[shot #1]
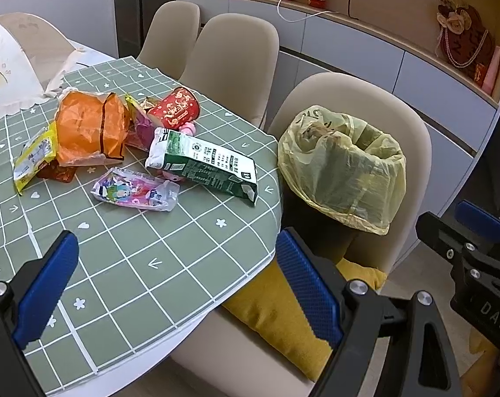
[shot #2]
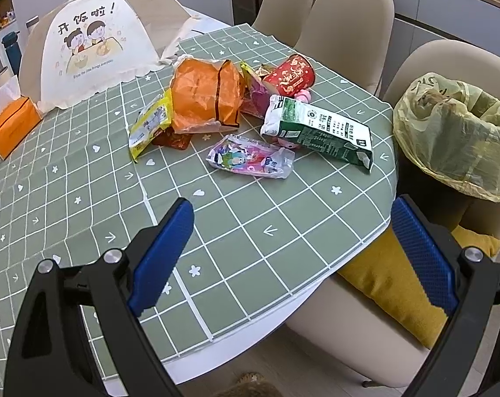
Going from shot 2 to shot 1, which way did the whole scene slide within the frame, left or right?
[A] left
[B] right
A

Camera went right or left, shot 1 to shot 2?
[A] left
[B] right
A

